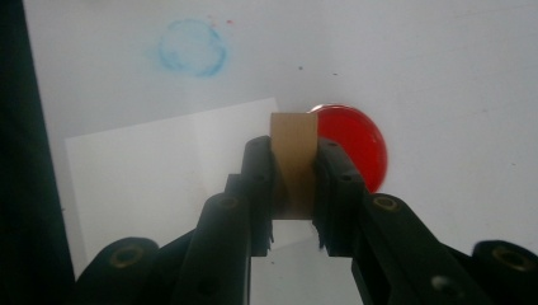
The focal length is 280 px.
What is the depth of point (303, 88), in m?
0.22
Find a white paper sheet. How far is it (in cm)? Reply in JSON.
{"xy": [159, 165], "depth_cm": 19.1}
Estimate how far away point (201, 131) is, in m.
0.20
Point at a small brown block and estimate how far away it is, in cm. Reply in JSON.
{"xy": [293, 153], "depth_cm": 9.1}
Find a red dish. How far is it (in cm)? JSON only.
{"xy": [358, 149], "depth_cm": 20.5}
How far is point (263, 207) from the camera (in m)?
0.08
